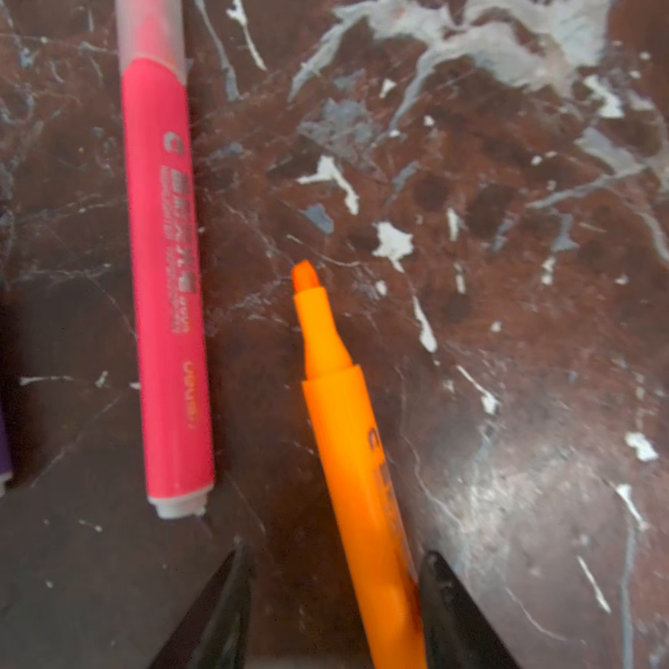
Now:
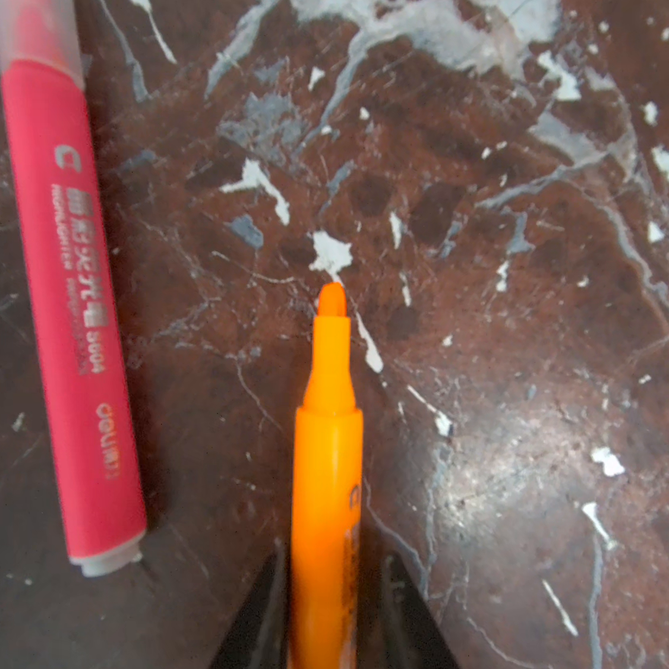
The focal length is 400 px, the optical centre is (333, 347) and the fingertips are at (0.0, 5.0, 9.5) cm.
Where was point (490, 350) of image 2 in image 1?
[535, 337]
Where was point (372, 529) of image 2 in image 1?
[418, 497]
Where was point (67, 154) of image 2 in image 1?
[173, 140]
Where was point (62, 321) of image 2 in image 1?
[160, 284]
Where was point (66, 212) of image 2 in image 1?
[170, 190]
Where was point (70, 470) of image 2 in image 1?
[156, 417]
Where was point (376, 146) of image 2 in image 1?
[438, 149]
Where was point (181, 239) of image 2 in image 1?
[260, 223]
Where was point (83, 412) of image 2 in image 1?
[172, 366]
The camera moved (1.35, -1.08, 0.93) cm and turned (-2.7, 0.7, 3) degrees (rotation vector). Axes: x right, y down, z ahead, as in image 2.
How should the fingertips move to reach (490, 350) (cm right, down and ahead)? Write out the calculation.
Match in image 1: (535, 337)
Lens distortion: small
Corrected for the turn = (535, 337) rotated by (2.7, -0.7, -3) degrees = (528, 308)
Disparity in y = 308 - 350 = -42 px
Pixels from centre = 308 - 347 = -39 px
Depth = (focal length * move down - pixels from centre * move ahead) / disparity = (400 * (-1.08) - (-39) * 0.93) / (-42) = (-432 - (-36.27)) / (-42) = -395.73 / (-42) = 9.4 cm
Right of the camera = (x - centre x) * depth / focal length = (490 - 333) * 9.4 / 400 = 3.7 cm
Down from the camera = (y - centre y) * depth / focal length = (350 - 347) * 9.4 / 400 = 0.1 cm
Offset = (right, down, depth) - fingertips = (3.7, 0.1, 9.4) - (0.0, 5.0, 9.5) = (3.7, -4.9, -0.1) cm
Would the fingertips close on that exact spot? no
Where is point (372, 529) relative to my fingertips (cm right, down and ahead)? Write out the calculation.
Match in image 1: (418, 497)
Lens distortion: small
Corrected for the turn = (418, 497) rotated by (2.7, -0.7, -3) degrees = (419, 471)
Disparity in y = 471 - 529 = -58 px
Pixels from centre = 471 - 347 = 124 px
Depth = (focal length * move down - pixels from centre * move ahead) / disparity = (400 * (-1.08) - 124 * 0.93) / (-58) = (-432 - 115.32) / (-58) = -547.32 / (-58) = 9.4 cm
Right of the camera ~ 0.9 cm
Down from the camera ~ 4.0 cm
Offset = (right, down, depth) - fingertips = (0.9, 4.0, 9.4) - (0.0, 5.0, 9.5) = (0.9, -1.0, -0.1) cm
Would the fingertips close on that exact spot? yes
